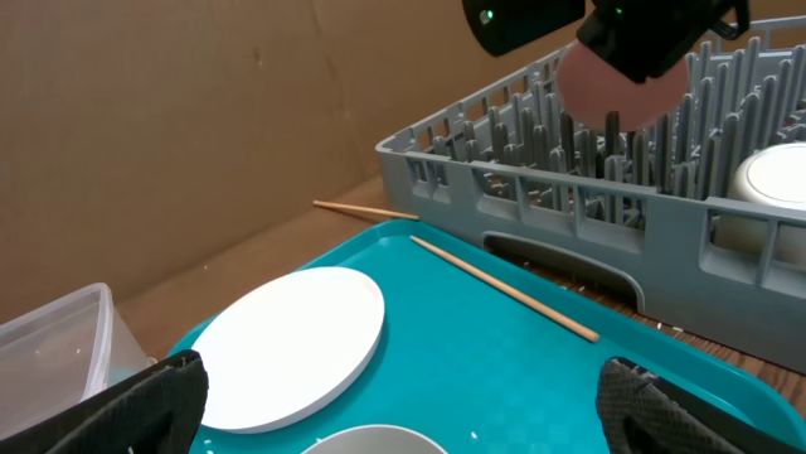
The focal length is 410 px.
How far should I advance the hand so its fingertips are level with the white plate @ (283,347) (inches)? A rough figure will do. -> 8
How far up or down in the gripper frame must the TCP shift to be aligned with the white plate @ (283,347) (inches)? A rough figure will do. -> 7 down
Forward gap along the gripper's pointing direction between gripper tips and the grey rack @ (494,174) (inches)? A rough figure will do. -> 12
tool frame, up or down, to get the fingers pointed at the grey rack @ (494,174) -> down
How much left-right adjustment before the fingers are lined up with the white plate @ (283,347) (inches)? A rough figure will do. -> 4 left
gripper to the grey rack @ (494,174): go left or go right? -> right
